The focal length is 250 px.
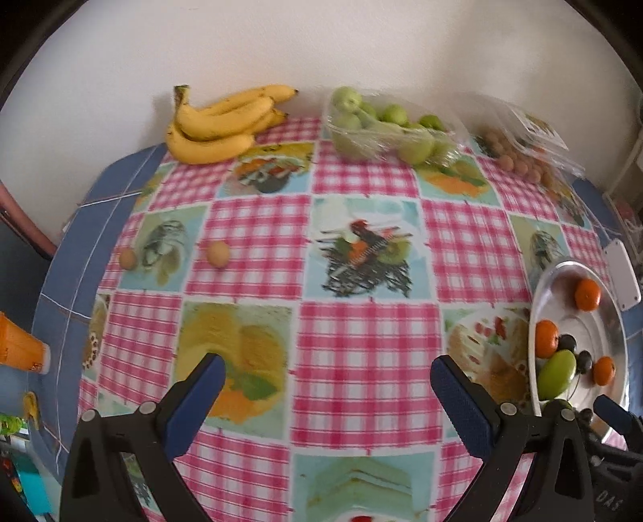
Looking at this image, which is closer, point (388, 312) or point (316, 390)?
point (316, 390)

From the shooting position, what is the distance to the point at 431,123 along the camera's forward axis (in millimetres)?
283

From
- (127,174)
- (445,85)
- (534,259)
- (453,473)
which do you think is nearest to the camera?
(453,473)

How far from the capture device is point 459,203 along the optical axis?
9.96 inches

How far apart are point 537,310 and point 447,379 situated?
0.163m

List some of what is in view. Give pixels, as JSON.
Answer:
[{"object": "plate", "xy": [563, 267]}]

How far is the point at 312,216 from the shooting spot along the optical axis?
25.4 centimetres

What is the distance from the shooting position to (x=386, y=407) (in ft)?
0.570

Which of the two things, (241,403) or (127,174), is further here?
(127,174)

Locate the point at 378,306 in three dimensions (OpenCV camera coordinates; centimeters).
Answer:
(4.6, 2.1, 21.0)

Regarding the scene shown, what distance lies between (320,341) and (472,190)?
26.1 centimetres

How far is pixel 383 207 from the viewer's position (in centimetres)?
25.3

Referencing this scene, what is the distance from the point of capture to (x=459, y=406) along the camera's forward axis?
7.4cm

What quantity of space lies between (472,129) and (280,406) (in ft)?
1.662

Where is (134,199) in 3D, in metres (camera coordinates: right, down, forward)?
(-0.322, -0.140, 0.305)

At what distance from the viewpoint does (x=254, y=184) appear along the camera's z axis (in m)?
0.280

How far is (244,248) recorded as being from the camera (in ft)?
0.798

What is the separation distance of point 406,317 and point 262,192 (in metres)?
0.211
